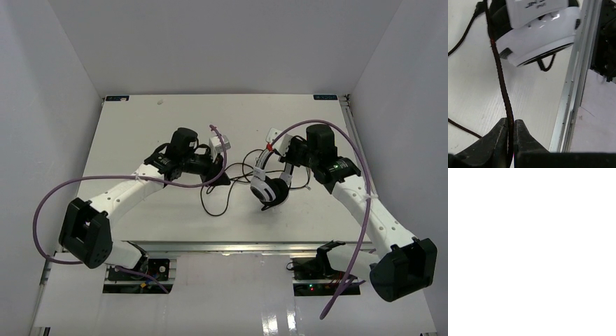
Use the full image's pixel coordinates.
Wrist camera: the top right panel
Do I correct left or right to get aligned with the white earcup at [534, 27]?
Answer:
right
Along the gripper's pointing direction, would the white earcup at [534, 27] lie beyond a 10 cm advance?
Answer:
no
